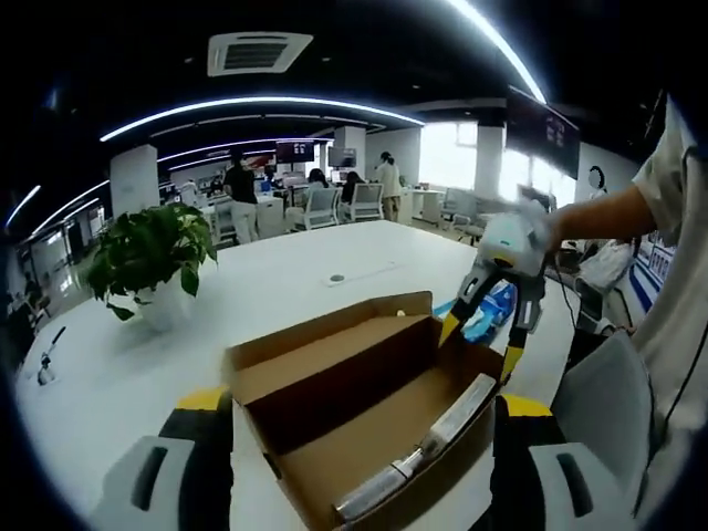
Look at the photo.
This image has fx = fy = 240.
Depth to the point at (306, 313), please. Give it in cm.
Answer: about 50 centimetres
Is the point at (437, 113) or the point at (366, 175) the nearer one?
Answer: the point at (437, 113)
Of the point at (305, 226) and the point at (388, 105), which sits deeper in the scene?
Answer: the point at (388, 105)
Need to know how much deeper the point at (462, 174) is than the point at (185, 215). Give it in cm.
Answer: about 372 centimetres
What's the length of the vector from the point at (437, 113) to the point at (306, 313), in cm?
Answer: about 533 centimetres
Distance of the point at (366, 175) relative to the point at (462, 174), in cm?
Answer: about 294 centimetres
